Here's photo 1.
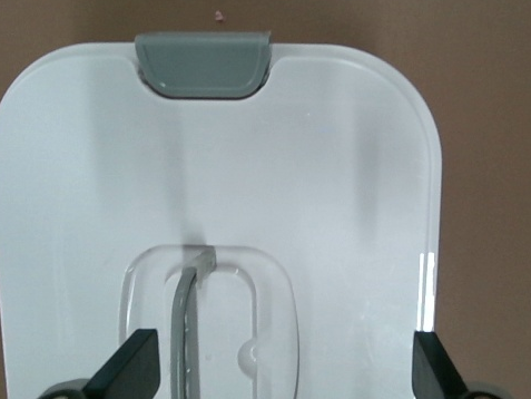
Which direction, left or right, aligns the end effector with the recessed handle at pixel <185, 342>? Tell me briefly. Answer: Should be left.
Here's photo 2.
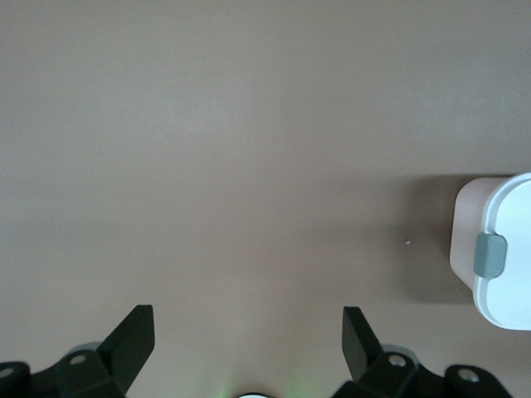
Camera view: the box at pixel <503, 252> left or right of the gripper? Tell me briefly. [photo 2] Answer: My answer: right.
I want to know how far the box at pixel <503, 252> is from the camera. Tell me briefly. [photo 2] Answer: Roughly 448 mm from the viewpoint.
